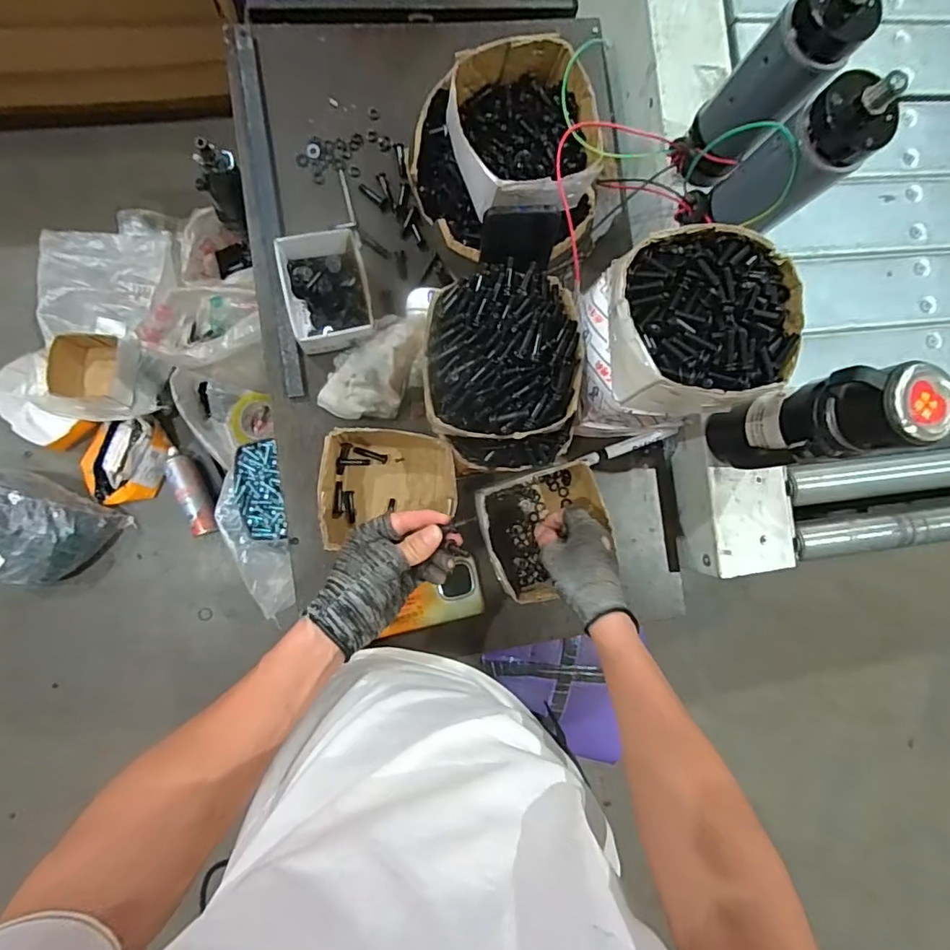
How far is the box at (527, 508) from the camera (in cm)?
62.5
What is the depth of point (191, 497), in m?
1.159
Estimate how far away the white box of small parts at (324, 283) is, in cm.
60.8
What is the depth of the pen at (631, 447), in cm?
66.5
